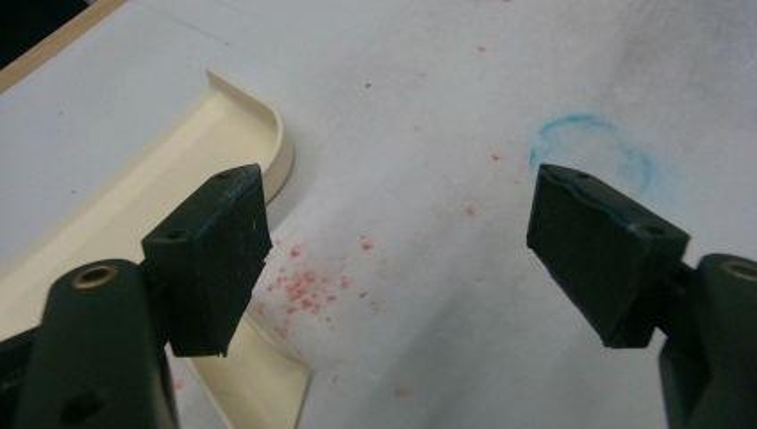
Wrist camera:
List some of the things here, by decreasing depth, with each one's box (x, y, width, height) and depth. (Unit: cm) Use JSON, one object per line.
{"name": "beige plastic dustpan", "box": [0, 72, 309, 357], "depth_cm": 14.6}
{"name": "red crumb", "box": [395, 384, 16, 15], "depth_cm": 13.4}

